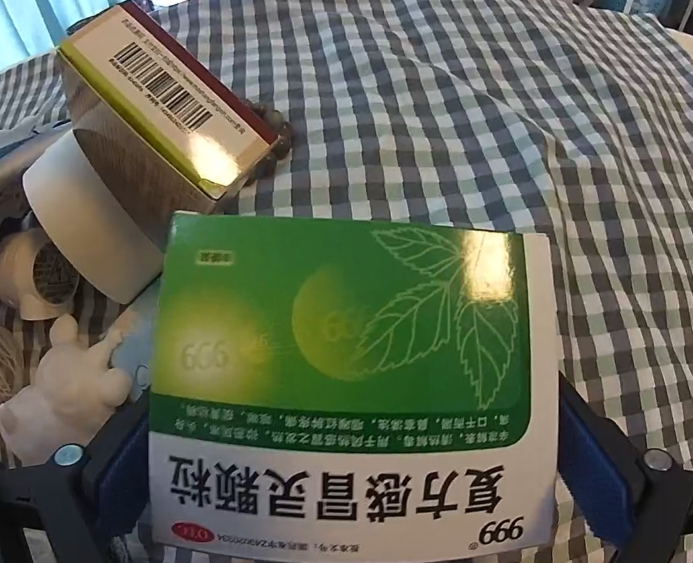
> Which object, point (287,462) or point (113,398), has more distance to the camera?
Point (113,398).
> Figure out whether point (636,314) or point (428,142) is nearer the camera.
Point (636,314).
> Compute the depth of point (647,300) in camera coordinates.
0.159 m.
